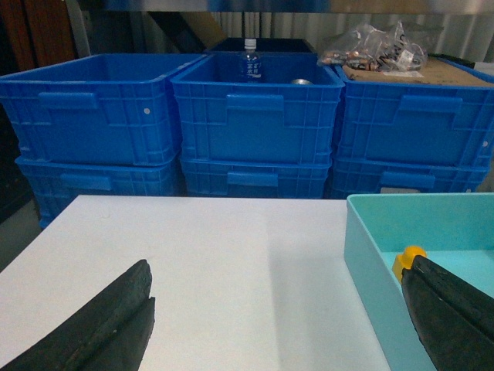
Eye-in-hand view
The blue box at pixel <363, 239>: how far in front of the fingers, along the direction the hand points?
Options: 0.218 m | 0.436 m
0.218 m

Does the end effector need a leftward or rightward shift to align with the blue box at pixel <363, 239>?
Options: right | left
right

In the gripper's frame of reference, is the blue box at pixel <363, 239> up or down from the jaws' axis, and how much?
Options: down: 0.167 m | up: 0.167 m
down: 0.167 m

